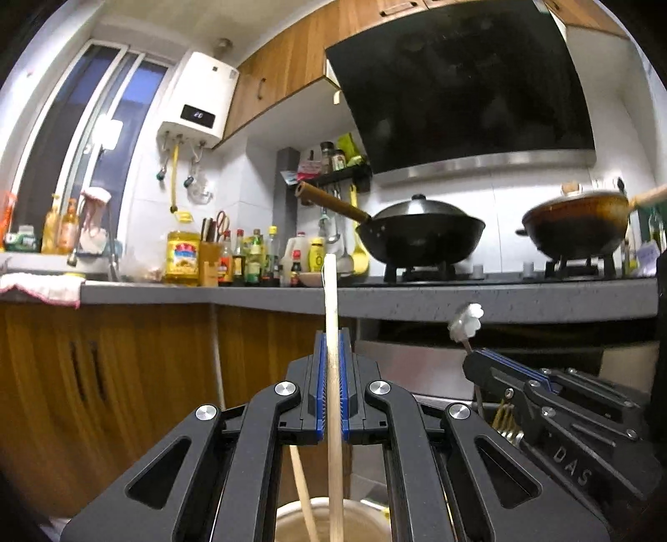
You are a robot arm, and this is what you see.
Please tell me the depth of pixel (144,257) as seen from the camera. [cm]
91.9 centimeters
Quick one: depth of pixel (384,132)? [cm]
82.0 centimeters
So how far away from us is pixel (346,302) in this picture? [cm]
38.4 centimeters
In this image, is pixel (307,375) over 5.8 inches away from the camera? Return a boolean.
false
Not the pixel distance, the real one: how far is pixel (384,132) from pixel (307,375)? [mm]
940 millimeters
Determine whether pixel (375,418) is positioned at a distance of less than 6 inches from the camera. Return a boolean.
true
